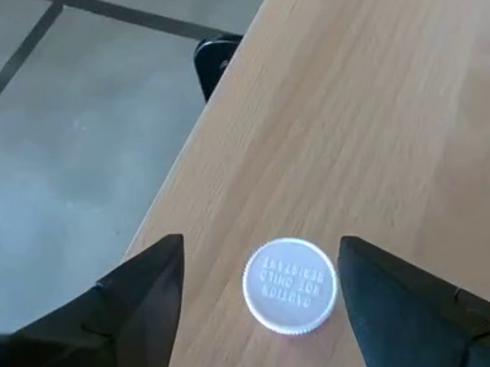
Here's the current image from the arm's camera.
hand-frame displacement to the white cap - right: 6 mm, then down: 7 mm, then forward: 2 mm
